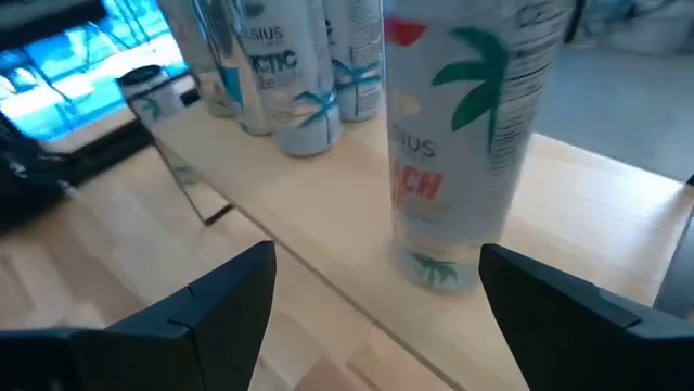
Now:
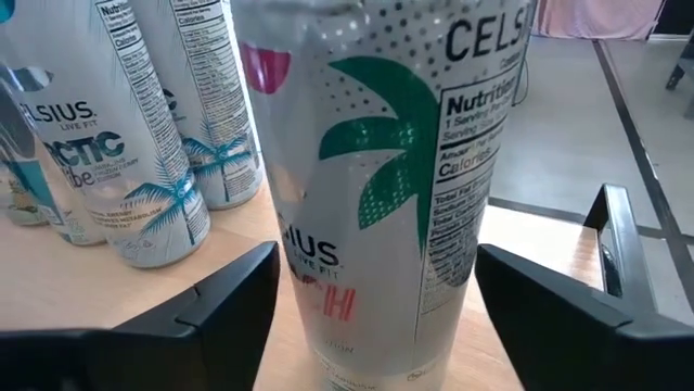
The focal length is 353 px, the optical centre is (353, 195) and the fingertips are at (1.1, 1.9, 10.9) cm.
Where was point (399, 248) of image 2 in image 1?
[474, 146]
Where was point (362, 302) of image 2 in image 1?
[445, 185]
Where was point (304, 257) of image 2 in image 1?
[410, 153]
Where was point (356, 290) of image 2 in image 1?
[443, 175]
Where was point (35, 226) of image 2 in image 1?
[224, 117]
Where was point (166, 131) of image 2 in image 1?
[323, 53]
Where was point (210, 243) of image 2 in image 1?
[340, 145]
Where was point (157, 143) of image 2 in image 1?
[317, 62]
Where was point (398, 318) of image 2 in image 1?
[468, 194]
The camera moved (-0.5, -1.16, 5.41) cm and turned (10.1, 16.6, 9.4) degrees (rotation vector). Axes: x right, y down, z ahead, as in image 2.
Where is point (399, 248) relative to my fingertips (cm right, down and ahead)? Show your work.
Match in image 1: (474, 146)
Lens distortion: small
Without the rotation = (474, 146) rotated by (-10.1, -16.6, -9.4) degrees = (363, 200)
Parallax in y = 200 - 248 = -48 px
Pixels from centre = 200 - 195 = 5 px
Depth = (focal length * move down - pixels from centre * move ahead) / parallax = (353 * (-1.16) - 5 * 5.41) / (-48) = (-409.48 - 27.05) / (-48) = -436.53 / (-48) = 9.1 cm
Right of the camera = (x - centre x) * depth / focal length = (399 - 353) * 9.1 / 353 = 1.2 cm
Down from the camera = (y - centre y) * depth / focal length = (248 - 195) * 9.1 / 353 = 1.4 cm
Offset = (right, down, depth) - fingertips = (1.2, 1.4, 9.1) - (1.1, 1.9, 10.9) = (0.1, -0.5, -1.8) cm
Between the fingers? maybe
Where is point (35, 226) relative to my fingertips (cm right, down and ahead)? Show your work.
Match in image 1: (224, 117)
Lens distortion: small
Without the rotation = (224, 117) rotated by (-10.1, -16.6, -9.4) degrees = (86, 207)
Parallax in x = 86 - 35 = 51 px
Pixels from centre = 86 - 353 = -267 px
Depth = (focal length * move right - pixels from centre * move ahead) / parallax = (353 * (-0.5) - (-267) * 5.41) / 51 = (-176.5 - (-1444.47)) / 51 = 1267.97 / 51 = 24.9 cm
Right of the camera ≈ -22.8 cm
Down from the camera ≈ 2.2 cm
Offset = (right, down, depth) - fingertips = (-22.8, 2.2, 24.9) - (1.1, 1.9, 10.9) = (-23.9, 0.3, 14.0) cm
Between the fingers? no
